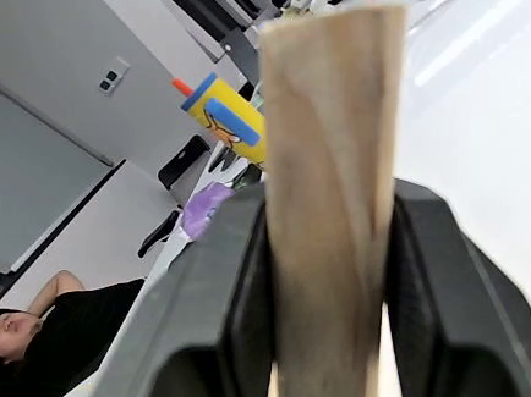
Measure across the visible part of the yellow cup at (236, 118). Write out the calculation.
Physical size ≈ 8.3 cm
Endpoints: (219, 140), (250, 103)
Size in pixels = √((250 - 219)² + (140 - 103)²) = 48 px
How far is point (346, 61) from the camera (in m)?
0.063
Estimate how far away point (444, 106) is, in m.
0.408
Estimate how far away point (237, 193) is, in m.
0.080
